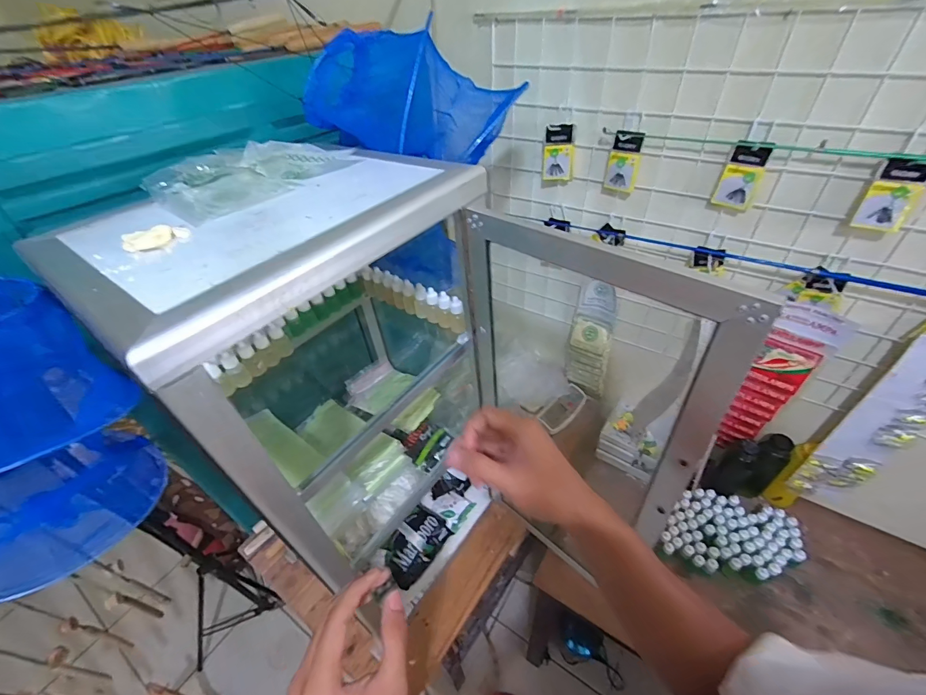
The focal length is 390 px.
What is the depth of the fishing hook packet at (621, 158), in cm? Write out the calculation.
Endpoints: (629, 130), (618, 192)
Real size ≈ 11.1 cm
Size in pixels = sqrt((629 - 618)^2 + (192 - 130)^2) = 63 px
Depth = focal length * real size / size in pixels = 390 * 11.1 / 63 = 68.7 cm
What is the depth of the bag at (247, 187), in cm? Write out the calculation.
Endpoints: (170, 212), (352, 150)
Real size ≈ 21.8 cm
Size in pixels = sqrt((352 - 170)^2 + (212 - 150)^2) = 192 px
Depth = focal length * real size / size in pixels = 390 * 21.8 / 192 = 44.3 cm
